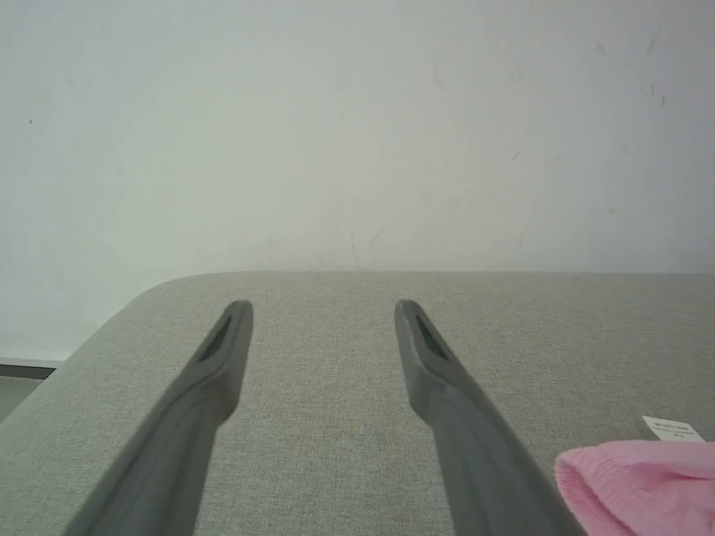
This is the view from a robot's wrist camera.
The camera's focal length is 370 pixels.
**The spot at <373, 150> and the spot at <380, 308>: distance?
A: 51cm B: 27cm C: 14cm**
B

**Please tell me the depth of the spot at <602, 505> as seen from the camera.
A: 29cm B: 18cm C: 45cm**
B

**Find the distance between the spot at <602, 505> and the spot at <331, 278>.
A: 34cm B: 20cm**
A

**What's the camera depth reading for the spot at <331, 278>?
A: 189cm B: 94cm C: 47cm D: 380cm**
C

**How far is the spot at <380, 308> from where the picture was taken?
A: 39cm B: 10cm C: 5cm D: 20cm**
A

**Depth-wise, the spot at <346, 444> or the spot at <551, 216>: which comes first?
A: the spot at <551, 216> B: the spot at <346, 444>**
B

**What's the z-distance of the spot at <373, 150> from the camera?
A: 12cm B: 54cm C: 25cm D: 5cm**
B

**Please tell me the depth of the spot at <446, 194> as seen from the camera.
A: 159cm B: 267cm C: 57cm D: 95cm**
C

